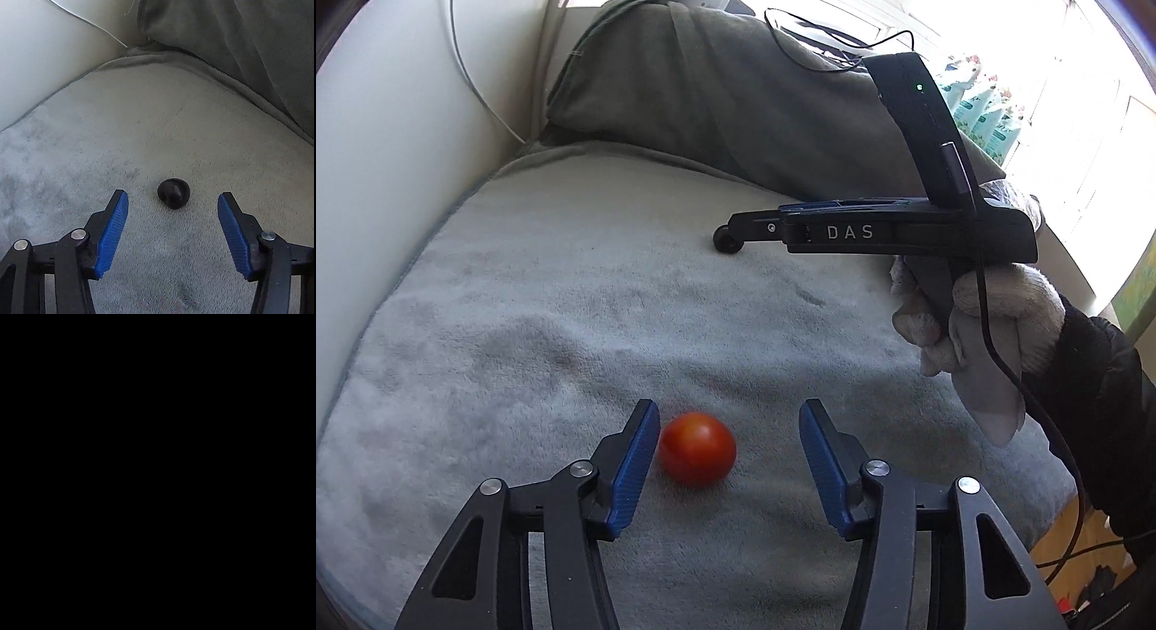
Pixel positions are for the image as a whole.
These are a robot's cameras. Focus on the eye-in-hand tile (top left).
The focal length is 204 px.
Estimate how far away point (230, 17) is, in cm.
18.6
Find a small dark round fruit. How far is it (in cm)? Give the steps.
Location: (173, 192)
Opposite edges: (157, 194), (190, 194)
Span in pixels = 190 - 157 = 33 px
Physical span ≈ 2.5 cm
Depth = focal length · physical span / span in pixels = 204 · 2.5 / 33 = 15.5 cm
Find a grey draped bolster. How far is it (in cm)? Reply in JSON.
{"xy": [302, 34], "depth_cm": 12.9}
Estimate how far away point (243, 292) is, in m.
0.106
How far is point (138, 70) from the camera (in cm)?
28.4
